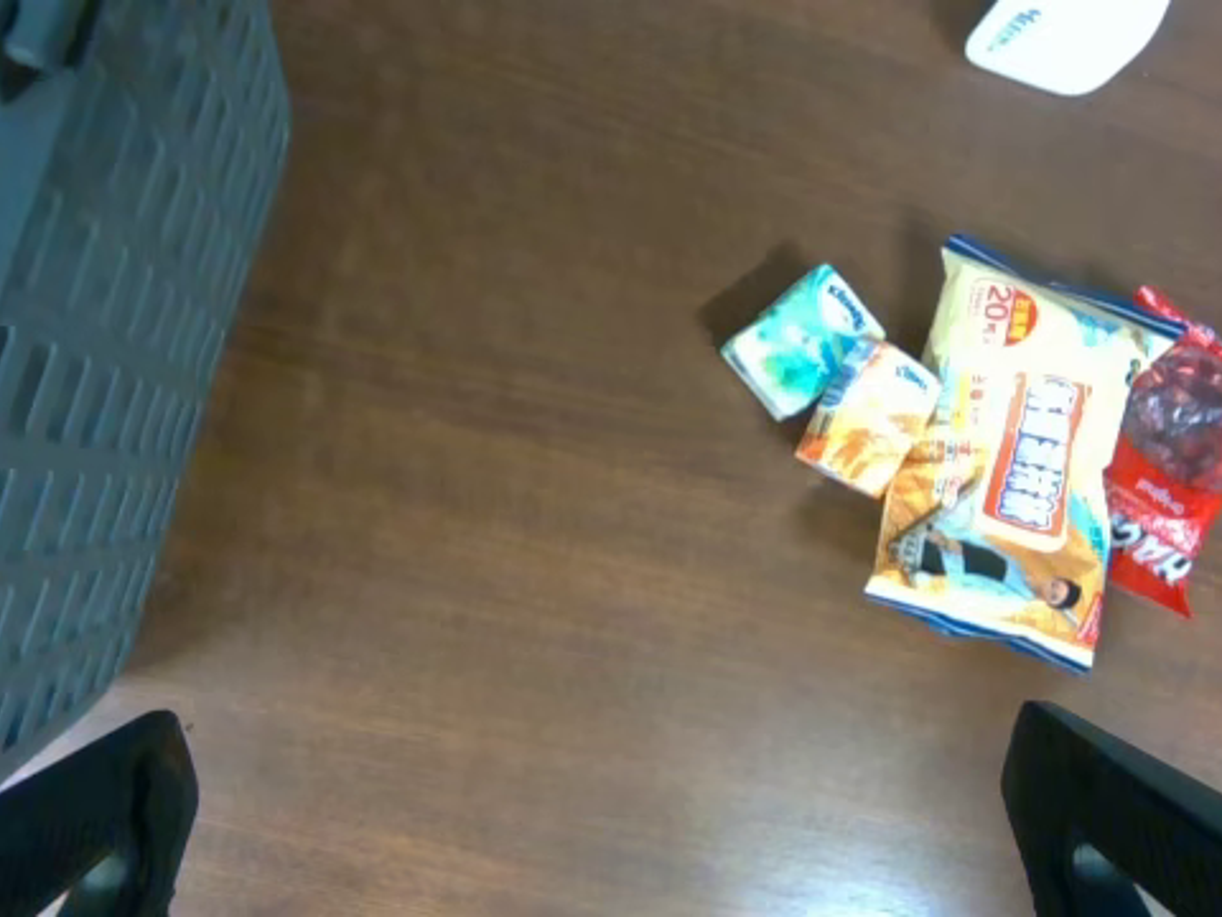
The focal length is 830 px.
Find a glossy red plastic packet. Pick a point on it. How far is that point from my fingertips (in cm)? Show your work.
Where the fingertips would meet: at (598, 753), depth ~ 9.5 cm
Glossy red plastic packet: at (1205, 393), depth ~ 47.7 cm
Ahead = object depth - fingertip depth = 47.7 - 9.5 = 38.2 cm
Right of the fingertips ~ 35.0 cm
Down from the fingertips ~ -7.3 cm
Straight-line distance = sqrt(ahead**2 + right**2 + down**2) = sqrt(38.2**2 + 35.0**2 + (-7.3)**2) = 52.3 cm
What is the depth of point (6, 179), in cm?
17.3
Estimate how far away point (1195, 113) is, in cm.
52.6
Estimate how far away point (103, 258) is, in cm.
24.0
